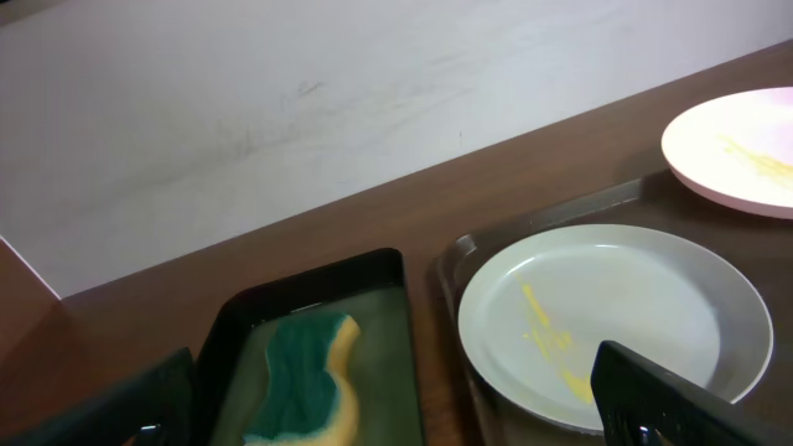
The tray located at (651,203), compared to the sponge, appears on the right side in the image.
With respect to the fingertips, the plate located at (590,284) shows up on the right side of the frame.
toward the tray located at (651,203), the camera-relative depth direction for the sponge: farther
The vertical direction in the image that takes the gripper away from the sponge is up.
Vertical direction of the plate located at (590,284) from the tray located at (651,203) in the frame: down
